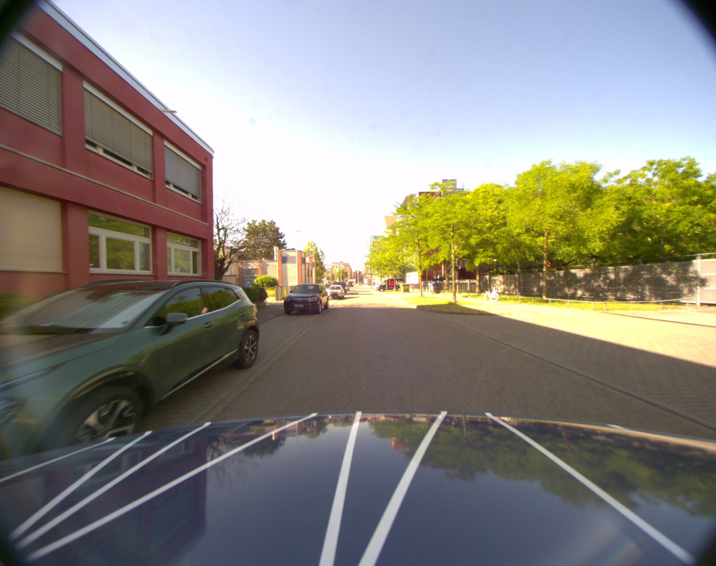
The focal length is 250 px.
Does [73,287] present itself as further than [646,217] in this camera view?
No

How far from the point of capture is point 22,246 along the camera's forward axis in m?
6.10

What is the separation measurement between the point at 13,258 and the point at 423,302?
17.3 metres

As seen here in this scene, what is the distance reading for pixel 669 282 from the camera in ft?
43.5

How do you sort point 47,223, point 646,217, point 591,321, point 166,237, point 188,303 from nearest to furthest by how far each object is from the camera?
1. point 188,303
2. point 47,223
3. point 591,321
4. point 166,237
5. point 646,217

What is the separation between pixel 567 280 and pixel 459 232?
11080 millimetres

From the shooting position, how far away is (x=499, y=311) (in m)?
11.7

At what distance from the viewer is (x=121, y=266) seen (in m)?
10.1

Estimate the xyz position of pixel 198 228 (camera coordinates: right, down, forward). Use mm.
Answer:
(-7822, -2753, 12212)

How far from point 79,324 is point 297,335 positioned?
19.5 ft

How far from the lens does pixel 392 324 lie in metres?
9.81

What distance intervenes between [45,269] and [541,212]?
19.6 metres

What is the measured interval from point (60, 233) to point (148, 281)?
3.11 metres

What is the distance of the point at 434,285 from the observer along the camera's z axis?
32.2 meters

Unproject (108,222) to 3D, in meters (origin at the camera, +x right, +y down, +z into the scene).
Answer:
(-8.23, -2.06, 8.25)

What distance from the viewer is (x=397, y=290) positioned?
40.3m

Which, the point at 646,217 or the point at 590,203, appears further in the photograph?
the point at 646,217

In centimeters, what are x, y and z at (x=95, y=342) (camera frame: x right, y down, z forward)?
(-253, 54, 241)

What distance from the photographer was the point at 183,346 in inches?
119

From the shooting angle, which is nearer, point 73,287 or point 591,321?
point 73,287

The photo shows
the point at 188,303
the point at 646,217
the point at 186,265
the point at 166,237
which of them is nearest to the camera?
the point at 188,303

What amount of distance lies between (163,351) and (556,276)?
25811 millimetres

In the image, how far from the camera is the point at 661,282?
13593 mm
